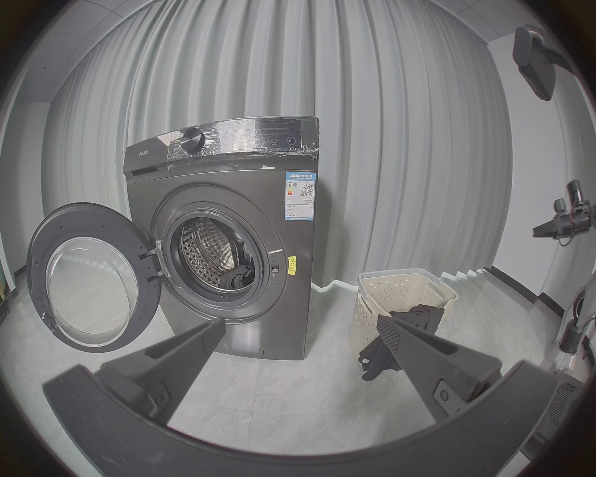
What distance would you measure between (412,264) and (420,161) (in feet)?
2.521

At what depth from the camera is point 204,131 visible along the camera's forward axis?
30.9cm

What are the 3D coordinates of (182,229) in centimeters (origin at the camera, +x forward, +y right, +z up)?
(45.4, -37.5, 2.5)

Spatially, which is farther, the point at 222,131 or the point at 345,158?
the point at 345,158

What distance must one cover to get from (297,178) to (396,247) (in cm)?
100.9

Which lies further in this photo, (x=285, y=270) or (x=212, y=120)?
(x=212, y=120)

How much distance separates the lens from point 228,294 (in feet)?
1.754

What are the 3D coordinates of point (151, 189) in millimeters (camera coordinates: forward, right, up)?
(351, -416, 138)

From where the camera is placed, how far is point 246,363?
0.558 meters

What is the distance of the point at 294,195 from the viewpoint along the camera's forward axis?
36.0 cm

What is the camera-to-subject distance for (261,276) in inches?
17.18

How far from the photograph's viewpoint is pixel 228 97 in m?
0.672

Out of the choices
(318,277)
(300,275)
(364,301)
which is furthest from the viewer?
(318,277)

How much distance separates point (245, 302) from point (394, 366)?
554 mm

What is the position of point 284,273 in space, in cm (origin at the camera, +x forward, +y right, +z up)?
(43.5, -3.8, -9.9)

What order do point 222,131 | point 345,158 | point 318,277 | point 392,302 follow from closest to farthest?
point 222,131, point 392,302, point 345,158, point 318,277

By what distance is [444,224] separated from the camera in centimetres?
99.3

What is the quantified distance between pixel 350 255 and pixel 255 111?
3.459 ft

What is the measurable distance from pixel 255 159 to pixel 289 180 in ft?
0.295

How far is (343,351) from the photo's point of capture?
0.628 meters

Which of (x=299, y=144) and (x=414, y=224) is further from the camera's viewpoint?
(x=414, y=224)

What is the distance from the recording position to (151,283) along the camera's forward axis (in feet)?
1.280

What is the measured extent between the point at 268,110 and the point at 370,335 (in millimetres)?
1132
